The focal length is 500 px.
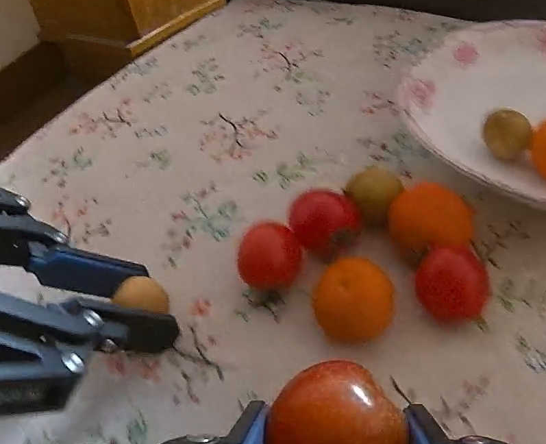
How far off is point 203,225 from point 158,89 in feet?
0.55

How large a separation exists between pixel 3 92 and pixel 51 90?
12.4cm

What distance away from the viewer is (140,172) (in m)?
0.31

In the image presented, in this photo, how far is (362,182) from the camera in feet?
0.74

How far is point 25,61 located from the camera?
1.10 metres

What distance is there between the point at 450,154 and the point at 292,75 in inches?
6.14

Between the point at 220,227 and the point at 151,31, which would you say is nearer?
the point at 220,227

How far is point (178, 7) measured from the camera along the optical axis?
34.18 inches

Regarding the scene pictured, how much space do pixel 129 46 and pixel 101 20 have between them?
0.11m

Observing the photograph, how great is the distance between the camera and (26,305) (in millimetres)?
149

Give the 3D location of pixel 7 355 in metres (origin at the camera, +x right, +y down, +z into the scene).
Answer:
(-0.077, 0.035, 0.129)

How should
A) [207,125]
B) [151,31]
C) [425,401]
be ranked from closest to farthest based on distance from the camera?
1. [425,401]
2. [207,125]
3. [151,31]

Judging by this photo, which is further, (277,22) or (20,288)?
(277,22)

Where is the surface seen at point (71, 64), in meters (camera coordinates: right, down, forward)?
(-0.478, -0.381, 1.110)

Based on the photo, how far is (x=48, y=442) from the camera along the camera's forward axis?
0.19 meters

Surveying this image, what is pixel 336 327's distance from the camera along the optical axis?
0.616 ft

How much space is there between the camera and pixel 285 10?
1.447 ft

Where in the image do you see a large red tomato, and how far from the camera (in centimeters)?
(336, 431), 11.3 centimeters
